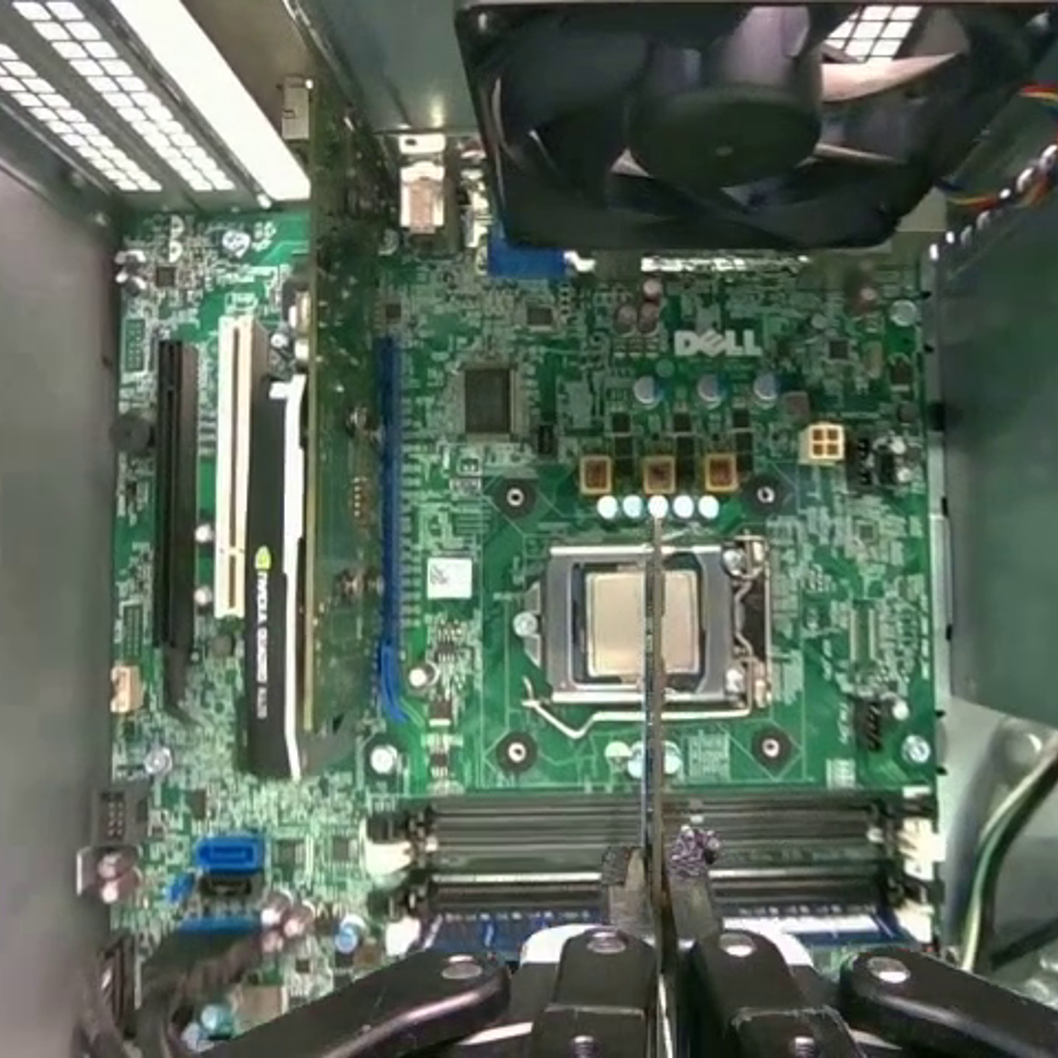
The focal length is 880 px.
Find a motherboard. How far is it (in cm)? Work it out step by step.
Location: (408, 452)
Edges: (115, 585), (929, 585)
Size in the image = 929 - 115 = 814 px
Real size ≈ 24.4 cm
Distance = focal length · real size / size in the image = 880 · 24.4 / 814 = 26.4 cm
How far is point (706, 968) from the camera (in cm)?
10.4
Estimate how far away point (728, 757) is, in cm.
25.9
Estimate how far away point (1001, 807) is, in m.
0.253
